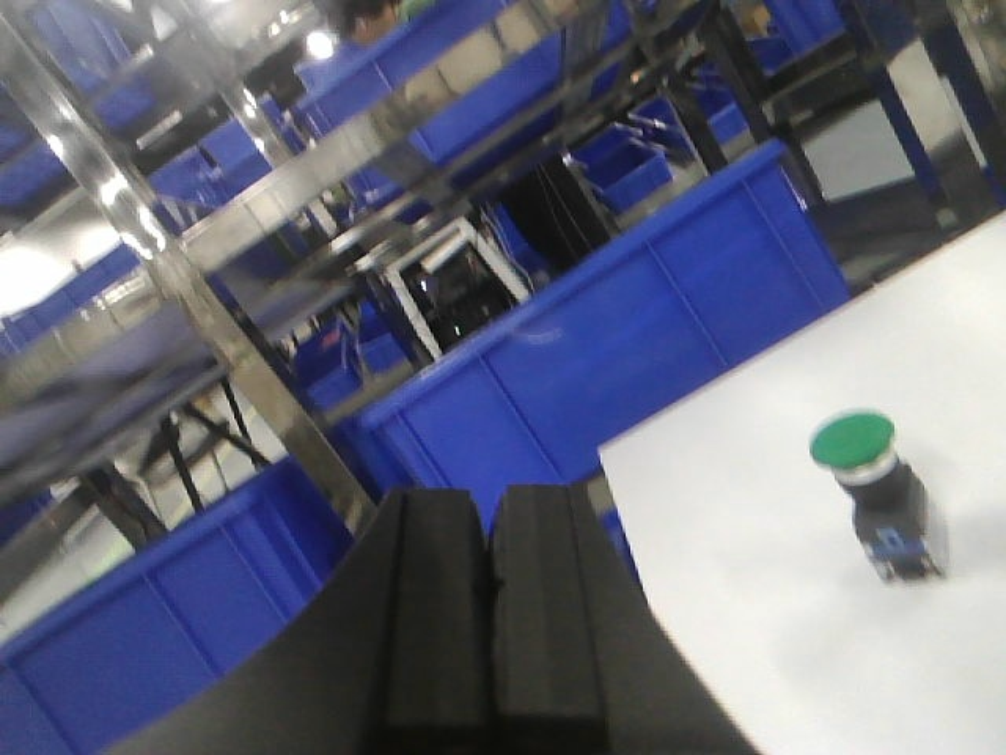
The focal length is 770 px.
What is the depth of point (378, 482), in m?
0.79
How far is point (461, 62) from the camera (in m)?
0.68
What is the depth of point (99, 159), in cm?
70.8
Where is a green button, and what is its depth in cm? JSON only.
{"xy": [851, 441], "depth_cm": 35.8}
